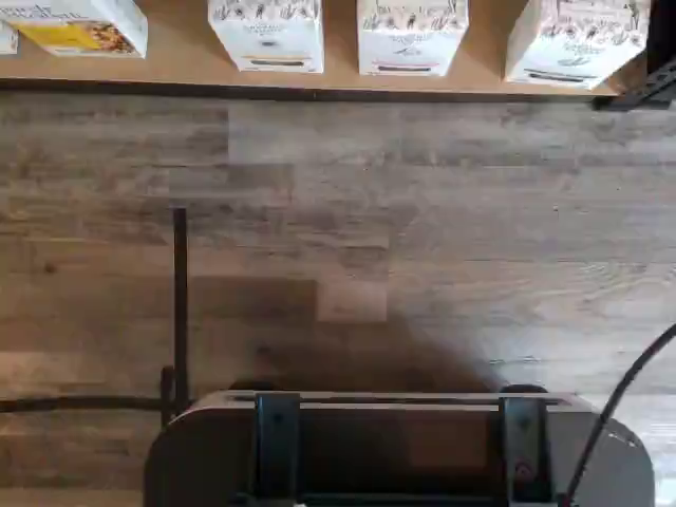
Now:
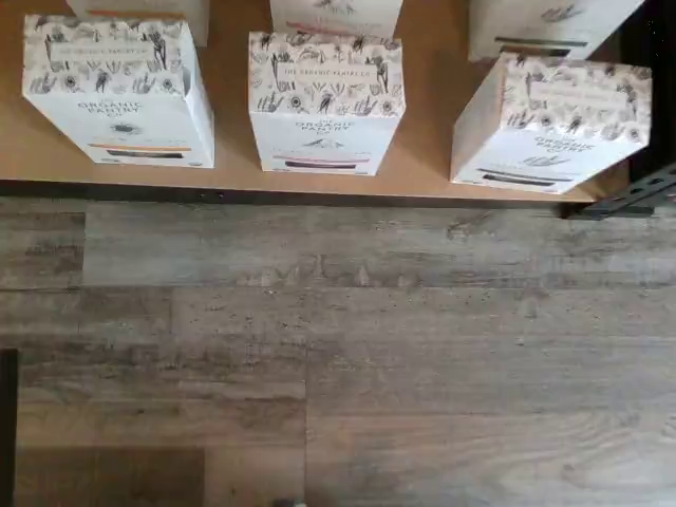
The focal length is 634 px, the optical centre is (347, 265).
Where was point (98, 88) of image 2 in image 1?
[258, 15]
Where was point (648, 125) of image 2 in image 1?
[645, 33]
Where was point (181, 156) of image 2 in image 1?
[302, 64]
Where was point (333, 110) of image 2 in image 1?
[416, 27]
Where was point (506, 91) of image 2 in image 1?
[542, 9]
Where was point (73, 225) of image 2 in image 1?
[219, 119]
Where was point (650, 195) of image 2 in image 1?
[662, 89]
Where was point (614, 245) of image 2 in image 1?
[637, 132]
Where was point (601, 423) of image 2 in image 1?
[616, 270]
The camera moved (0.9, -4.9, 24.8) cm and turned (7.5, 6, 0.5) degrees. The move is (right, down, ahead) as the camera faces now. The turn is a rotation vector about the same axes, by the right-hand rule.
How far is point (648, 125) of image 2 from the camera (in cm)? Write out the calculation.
Match in image 1: (645, 33)
Lens distortion: small
With the camera's turn undone = (645, 33) rotated by (-7.5, -6, -0.5) degrees = (557, 129)
Parallax in x = 557 - 648 = -91 px
Pixels from centre = 557 - 347 = 210 px
Depth = (focal length * move right - pixels from centre * move ahead) / parallax = (634 * 0.9 - 210 * 24.8) / (-91) = (570.6 - 5208) / (-91) = -4637.4 / (-91) = 51.0 cm
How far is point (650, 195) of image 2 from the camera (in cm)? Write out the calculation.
Match in image 1: (662, 89)
Lens distortion: small
With the camera's turn undone = (662, 89) rotated by (-7.5, -6, -0.5) degrees = (575, 179)
Parallax in x = 575 - 650 = -75 px
Pixels from centre = 575 - 347 = 228 px
Depth = (focal length * move right - pixels from centre * move ahead) / parallax = (634 * 0.9 - 228 * 24.8) / (-75) = (570.6 - 5654.4) / (-75) = -5083.8 / (-75) = 67.8 cm
